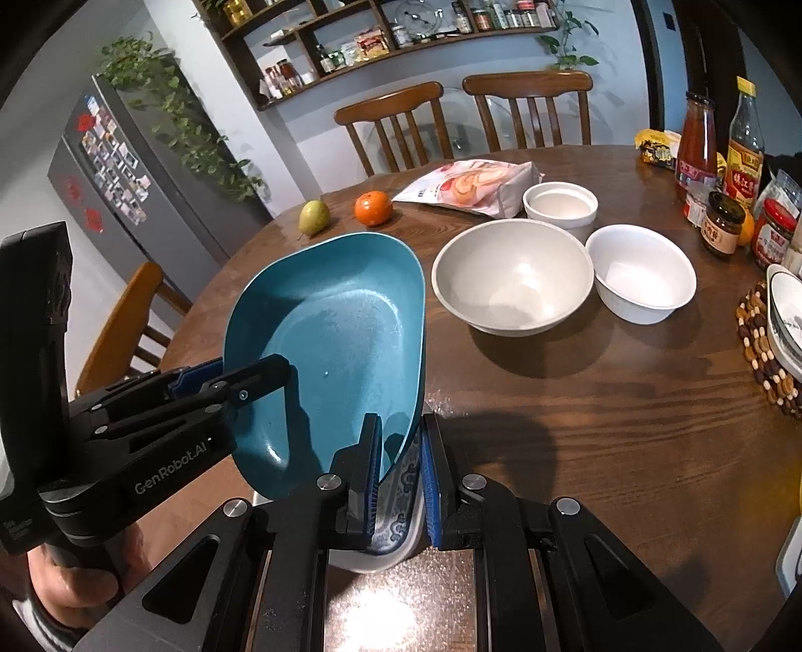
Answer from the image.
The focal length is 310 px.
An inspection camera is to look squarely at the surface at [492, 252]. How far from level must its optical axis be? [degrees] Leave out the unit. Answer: 39
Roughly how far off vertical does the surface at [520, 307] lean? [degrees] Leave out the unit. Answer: 83
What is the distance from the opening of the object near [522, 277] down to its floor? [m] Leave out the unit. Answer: 0.051
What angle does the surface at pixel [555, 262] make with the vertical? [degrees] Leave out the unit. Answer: 34
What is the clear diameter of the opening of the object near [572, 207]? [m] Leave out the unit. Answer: 0.078
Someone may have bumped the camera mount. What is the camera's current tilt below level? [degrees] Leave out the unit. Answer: 46
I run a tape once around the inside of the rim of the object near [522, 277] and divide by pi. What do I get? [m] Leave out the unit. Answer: 0.132
